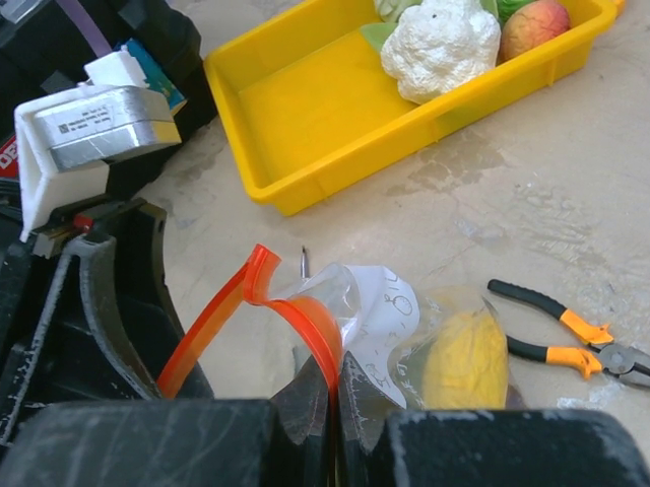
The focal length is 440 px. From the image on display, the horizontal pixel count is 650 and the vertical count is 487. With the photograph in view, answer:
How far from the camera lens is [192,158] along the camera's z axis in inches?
21.83

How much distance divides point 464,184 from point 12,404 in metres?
0.372

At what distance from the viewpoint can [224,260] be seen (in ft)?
1.527

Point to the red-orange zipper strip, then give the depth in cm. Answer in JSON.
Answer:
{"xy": [313, 323], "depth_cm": 11.6}

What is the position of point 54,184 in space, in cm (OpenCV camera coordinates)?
(-10.5, -2.3, 17.3)

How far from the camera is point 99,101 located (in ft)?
0.559

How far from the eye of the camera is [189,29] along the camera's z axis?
0.490 m

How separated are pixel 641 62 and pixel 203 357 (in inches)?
20.07

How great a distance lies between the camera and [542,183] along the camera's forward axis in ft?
1.283

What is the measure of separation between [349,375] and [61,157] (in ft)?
0.462

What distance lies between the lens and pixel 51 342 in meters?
0.182

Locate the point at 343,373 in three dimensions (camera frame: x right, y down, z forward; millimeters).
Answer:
(5, 33, 112)

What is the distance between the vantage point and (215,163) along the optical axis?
1.759 ft

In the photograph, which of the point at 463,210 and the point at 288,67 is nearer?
the point at 463,210

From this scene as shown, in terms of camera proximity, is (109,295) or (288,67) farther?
(288,67)

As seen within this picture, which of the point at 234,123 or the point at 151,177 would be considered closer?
the point at 234,123

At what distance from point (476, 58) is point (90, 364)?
39.1 cm

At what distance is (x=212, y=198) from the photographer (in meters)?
0.513
